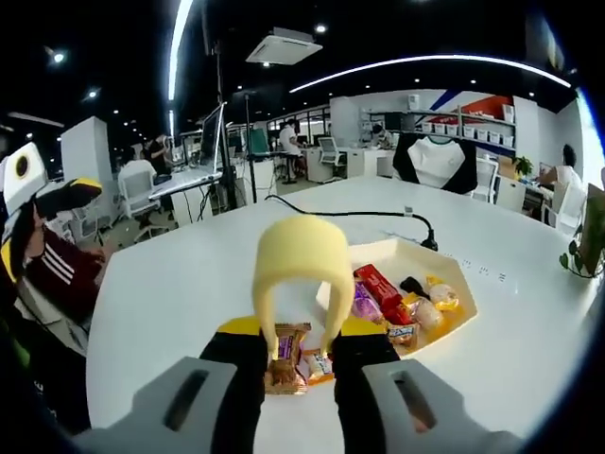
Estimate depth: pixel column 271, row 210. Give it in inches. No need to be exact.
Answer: 23 inches
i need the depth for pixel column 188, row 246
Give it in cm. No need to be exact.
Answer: 40 centimetres
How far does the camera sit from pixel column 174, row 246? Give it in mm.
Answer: 406 millimetres
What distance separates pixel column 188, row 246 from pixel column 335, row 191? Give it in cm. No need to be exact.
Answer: 53 centimetres
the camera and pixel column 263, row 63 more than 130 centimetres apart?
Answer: yes
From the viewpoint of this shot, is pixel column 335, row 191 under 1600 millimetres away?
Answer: yes
